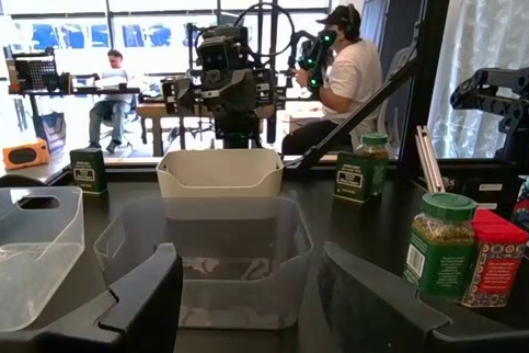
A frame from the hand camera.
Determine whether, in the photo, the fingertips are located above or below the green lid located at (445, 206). Below
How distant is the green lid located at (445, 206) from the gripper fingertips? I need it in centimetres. 32.3 centimetres
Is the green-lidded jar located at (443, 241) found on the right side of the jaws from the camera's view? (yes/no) Yes
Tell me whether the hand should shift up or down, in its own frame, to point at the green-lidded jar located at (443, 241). Down
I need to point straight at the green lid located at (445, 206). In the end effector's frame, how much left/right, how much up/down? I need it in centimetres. 21.7 centimetres right; 6.8 centimetres down
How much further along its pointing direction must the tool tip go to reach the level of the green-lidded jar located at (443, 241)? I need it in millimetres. 221 millimetres
